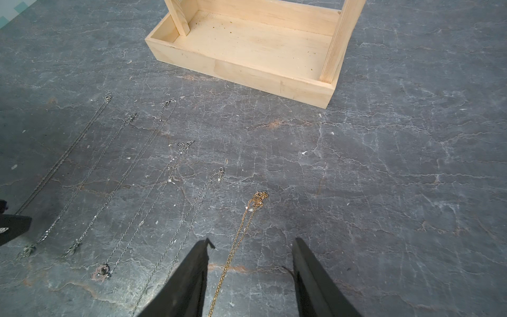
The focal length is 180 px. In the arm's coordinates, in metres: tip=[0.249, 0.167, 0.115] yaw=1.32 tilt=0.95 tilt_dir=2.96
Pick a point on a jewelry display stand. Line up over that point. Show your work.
Jewelry display stand: pixel (255, 46)
Where the gripper would land: (258, 253)
Offset right in the image ≈ -0.002 m
Offset up in the image ≈ 0.305 m
Image right, in the arm's axes = (cos(yaw), sin(yaw)) = (cos(1.32), sin(1.32)) = (0.248, 0.969)
Image up, in the arm's axes = (-sin(yaw), cos(yaw)) = (-0.969, 0.248)
Move = offset right · image right + offset up · image up = -0.002 · (0.248, 0.969) + 0.305 · (-0.969, 0.248) = (-0.296, 0.074) m
Goal = tip + move = (0.249, 0.167) + (-0.296, 0.074) = (-0.047, 0.241) m
Length of the move = √((-0.296)² + 0.074²) = 0.305 m
Lined up before moving (within 0.02 m)? 0.305 ≥ 0.02, so no
